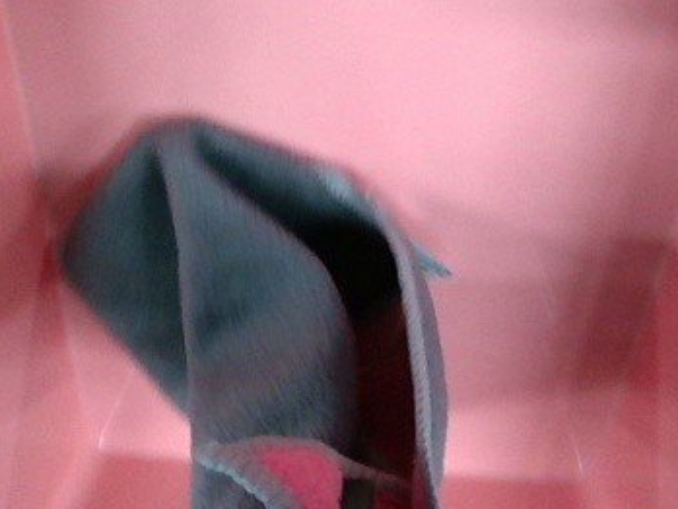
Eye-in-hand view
(1) distance camera the cloth at <269, 346>
(Unit: m) No need to be exact. Answer in a sentence.
Solution: The cloth at <269, 346> sits about 0.20 meters away.
(2) distance camera the spot at <405, 0>
(Unit: m) No need to be exact. Answer in a sentence.
Solution: The spot at <405, 0> sits about 0.22 meters away.
(3) distance camera the spot at <539, 504>
(Unit: m) No need to be exact. Answer in a sentence.
Solution: The spot at <539, 504> sits about 0.32 meters away.
